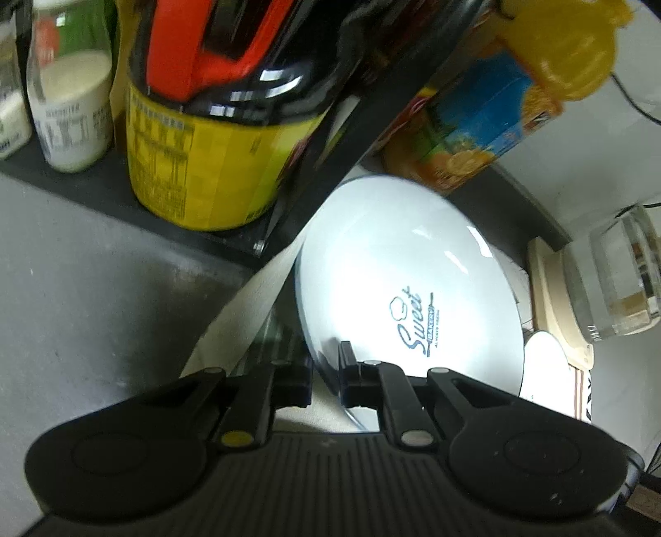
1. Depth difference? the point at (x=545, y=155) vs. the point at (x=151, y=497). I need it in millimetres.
252 mm.
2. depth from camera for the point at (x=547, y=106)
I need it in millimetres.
156 mm.
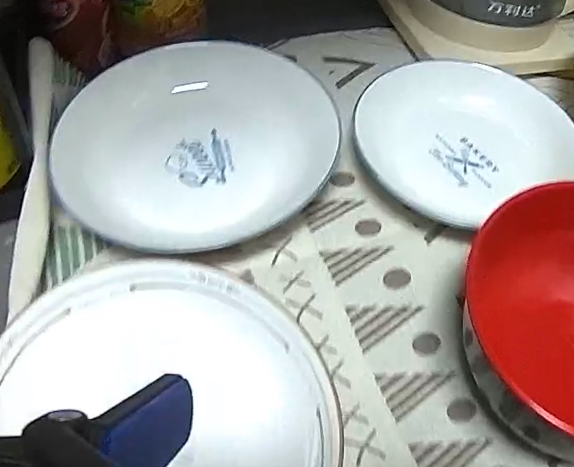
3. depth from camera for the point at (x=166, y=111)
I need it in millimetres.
459 mm.
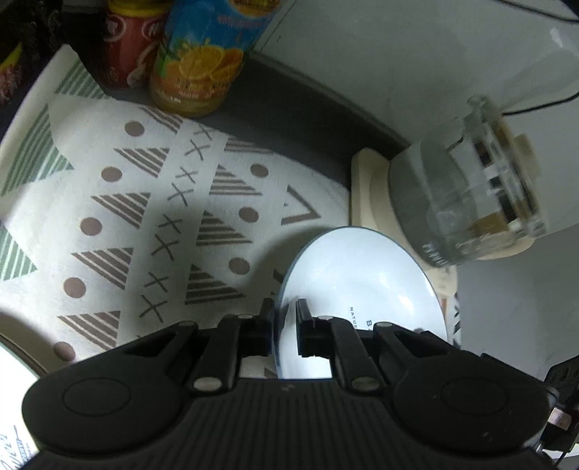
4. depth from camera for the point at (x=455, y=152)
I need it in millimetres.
200 mm.
